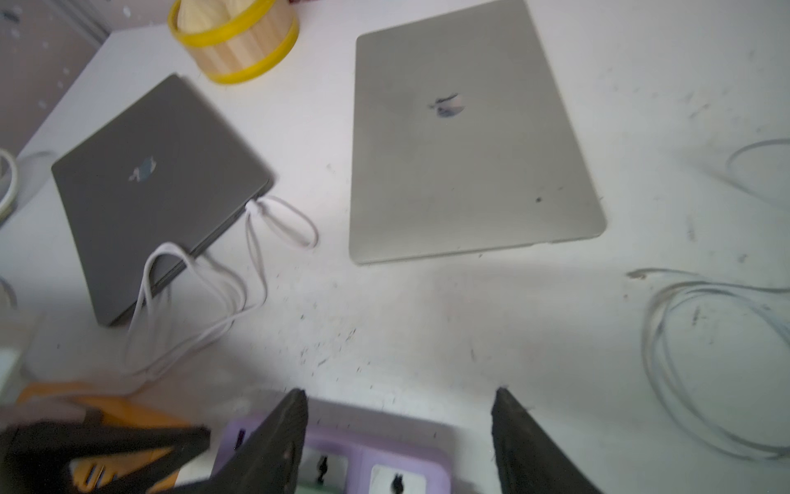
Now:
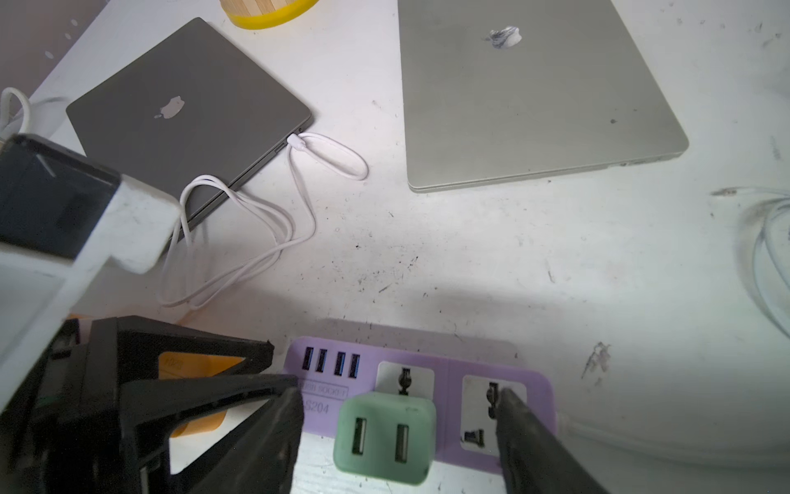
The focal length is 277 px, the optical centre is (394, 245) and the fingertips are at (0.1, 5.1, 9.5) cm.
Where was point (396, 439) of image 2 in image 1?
out of view
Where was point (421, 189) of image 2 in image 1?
[362, 262]
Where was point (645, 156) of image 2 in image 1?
[567, 236]
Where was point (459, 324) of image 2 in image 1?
[387, 401]
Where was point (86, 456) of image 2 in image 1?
out of view
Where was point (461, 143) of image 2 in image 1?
[400, 216]
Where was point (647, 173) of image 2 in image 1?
[570, 251]
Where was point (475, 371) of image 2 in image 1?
[384, 461]
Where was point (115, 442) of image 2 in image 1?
out of view
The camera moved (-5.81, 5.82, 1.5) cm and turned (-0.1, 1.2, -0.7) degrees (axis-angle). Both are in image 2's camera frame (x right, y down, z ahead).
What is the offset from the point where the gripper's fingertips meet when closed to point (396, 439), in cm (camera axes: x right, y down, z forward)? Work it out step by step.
Match in image 1: out of view, so can't triangulate
Depth by eye ≈ 11.7 cm
Right of the camera ≈ 0.1 cm
Down from the camera ≈ 7.6 cm
Offset = (right, down, depth) - fingertips = (0.1, 7.6, 11.7) - (0.1, 5.1, 9.5) = (0.0, 2.5, 2.2) cm
Between the fingers? no
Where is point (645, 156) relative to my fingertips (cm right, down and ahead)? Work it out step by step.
Match in image 1: (567, 236)
Lens distortion: small
Corrected for the turn = (567, 236) rotated by (0.1, -1.2, 0.7) degrees = (559, 238)
Parallax in x = 559 - 645 = -86 px
Pixels from centre = 559 - 394 = 165 px
Depth = (focal length × move right - pixels from centre × move ahead) / parallax = (277 × (-5.81) - 165 × 1.5) / (-86) = (-1609.37 - 247.5) / (-86) = -1856.87 / (-86) = 21.6 cm
Right of the camera ≈ 19.6 cm
Down from the camera ≈ -6.5 cm
Offset = (right, down, depth) - fingertips = (19.6, -6.5, 21.6) - (0.1, 5.1, 9.5) = (19.5, -11.6, 12.1) cm
Between the fingers? no
